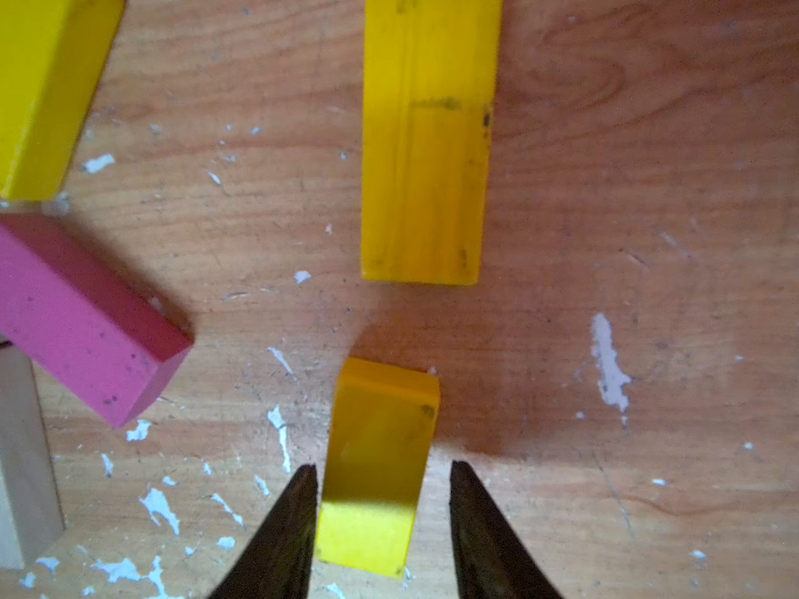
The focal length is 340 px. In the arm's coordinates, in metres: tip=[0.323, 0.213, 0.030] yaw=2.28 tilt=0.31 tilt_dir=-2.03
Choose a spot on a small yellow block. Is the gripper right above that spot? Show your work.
Small yellow block: pixel (384, 414)
Spot straight below the gripper: (387, 482)
Offset right in the image ~ -0.001 m
Offset up in the image ~ 0.019 m
Image right, in the arm's axes = (cos(yaw), sin(yaw)) = (cos(2.28), sin(2.28)) = (-0.651, 0.759)
Image up, in the arm's axes = (-sin(yaw), cos(yaw)) = (-0.759, -0.651)
Move = offset right * image right + offset up * image up = -0.001 * (-0.651, 0.759) + 0.019 * (-0.759, -0.651) = (-0.014, -0.013) m
Goal = tip + move = (0.323, 0.213) + (-0.014, -0.013) = (0.309, 0.200) m
Length of the move = sqrt((-0.014)**2 + (-0.013)**2) = 0.019 m
Lined up (within 0.02 m)? 0.019 < 0.02, so yes
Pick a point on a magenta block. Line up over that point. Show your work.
Magenta block: pixel (69, 318)
Spot straight below the gripper: (387, 482)
Offset right in the image ~ -0.091 m
Offset up in the image ~ 0.041 m
Image right, in the arm's axes = (cos(yaw), sin(yaw)) = (cos(2.28), sin(2.28)) = (-0.651, 0.759)
Image up, in the arm's axes = (-sin(yaw), cos(yaw)) = (-0.759, -0.651)
Move = offset right * image right + offset up * image up = -0.091 * (-0.651, 0.759) + 0.041 * (-0.759, -0.651) = (0.028, -0.096) m
Goal = tip + move = (0.323, 0.213) + (0.028, -0.096) = (0.351, 0.117) m
Length of the move = sqrt(0.028**2 + (-0.096)**2) = 0.100 m
Lined up to begin with (within 0.02 m)? 0.100 >= 0.02, so no
